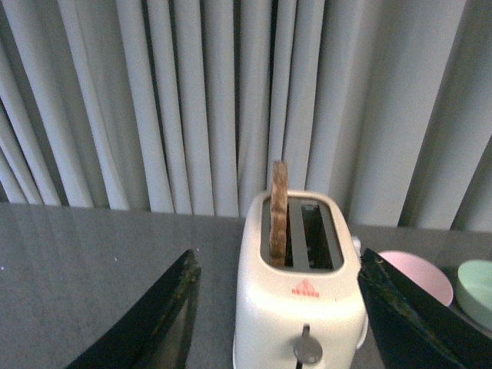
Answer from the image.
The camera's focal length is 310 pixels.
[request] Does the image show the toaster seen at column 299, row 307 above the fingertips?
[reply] No.
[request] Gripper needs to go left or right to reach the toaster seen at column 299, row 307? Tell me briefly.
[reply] right
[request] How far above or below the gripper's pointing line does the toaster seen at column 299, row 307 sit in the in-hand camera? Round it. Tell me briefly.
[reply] Just 0.15m down.
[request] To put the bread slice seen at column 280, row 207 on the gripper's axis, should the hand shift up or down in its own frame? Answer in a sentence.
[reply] Move down.
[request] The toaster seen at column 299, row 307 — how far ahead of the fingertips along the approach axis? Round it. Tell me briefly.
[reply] Something like 0.10m.
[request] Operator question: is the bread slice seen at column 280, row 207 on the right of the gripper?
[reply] Yes
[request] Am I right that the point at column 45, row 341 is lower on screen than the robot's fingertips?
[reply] Yes.
